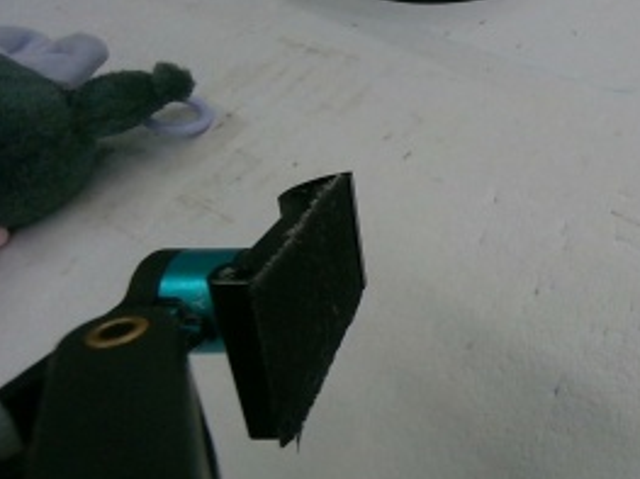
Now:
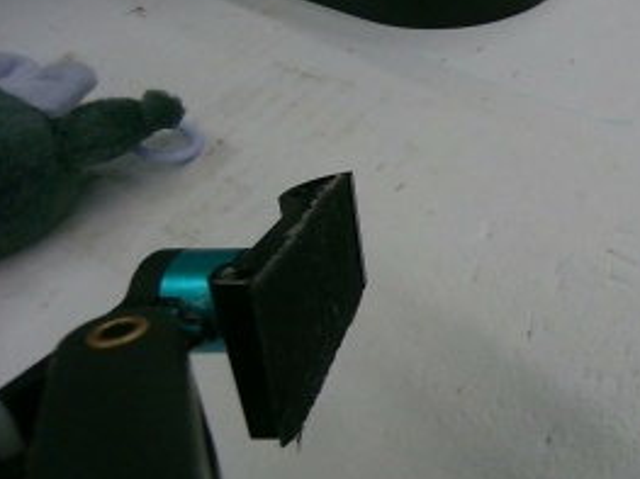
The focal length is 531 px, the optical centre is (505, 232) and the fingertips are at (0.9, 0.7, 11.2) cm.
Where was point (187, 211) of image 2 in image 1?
[199, 182]
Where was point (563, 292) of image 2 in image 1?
[569, 253]
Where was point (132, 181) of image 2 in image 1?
[145, 153]
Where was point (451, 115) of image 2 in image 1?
[456, 86]
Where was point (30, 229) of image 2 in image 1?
[48, 199]
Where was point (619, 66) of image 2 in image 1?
[621, 37]
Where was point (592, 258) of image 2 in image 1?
[597, 220]
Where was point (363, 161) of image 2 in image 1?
[371, 131]
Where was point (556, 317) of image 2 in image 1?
[562, 275]
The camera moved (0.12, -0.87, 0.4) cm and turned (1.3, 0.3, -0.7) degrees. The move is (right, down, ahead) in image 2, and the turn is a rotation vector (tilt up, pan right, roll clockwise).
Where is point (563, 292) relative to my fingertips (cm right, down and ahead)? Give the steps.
In image 1: (569, 253)
Lens distortion: small
With the camera's turn undone = (569, 253) rotated by (-1.3, -0.3, 0.7) degrees = (566, 266)
Parallax in y = 266 - 292 = -26 px
Pixels from centre = 266 - 232 = 34 px
Depth = (focal length * move down - pixels from centre * move ahead) / parallax = (531 * (-0.87) - 34 * 0.4) / (-26) = (-461.97 - 13.6) / (-26) = -475.57 / (-26) = 18.3 cm
Right of the camera = (x - centre x) * depth / focal length = (563 - 505) * 18.3 / 531 = 2.0 cm
Down from the camera = (y - centre y) * depth / focal length = (292 - 232) * 18.3 / 531 = 2.1 cm
From the fingertips = (right, down, depth) - fingertips = (2.0, 2.1, 18.3) - (0.9, 0.7, 11.2) = (1.1, 1.4, 7.1) cm
Would the fingertips close on that exact spot? no
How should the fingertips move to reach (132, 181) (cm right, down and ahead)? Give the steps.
In image 1: (145, 153)
Lens distortion: small
With the camera's turn undone = (145, 153) rotated by (-1.3, -0.3, 0.7) degrees = (143, 161)
Parallax in y = 161 - 181 = -20 px
Pixels from centre = 161 - 232 = -71 px
Depth = (focal length * move down - pixels from centre * move ahead) / parallax = (531 * (-0.87) - (-71) * 0.4) / (-20) = (-461.97 - (-28.4)) / (-20) = -433.57 / (-20) = 21.7 cm
Right of the camera: about -15.4 cm
Down from the camera: about -2.1 cm
From the fingertips = (right, down, depth) - fingertips = (-15.4, -2.1, 21.7) - (0.9, 0.7, 11.2) = (-16.3, -2.8, 10.5) cm
Would the fingertips close on that exact spot? no
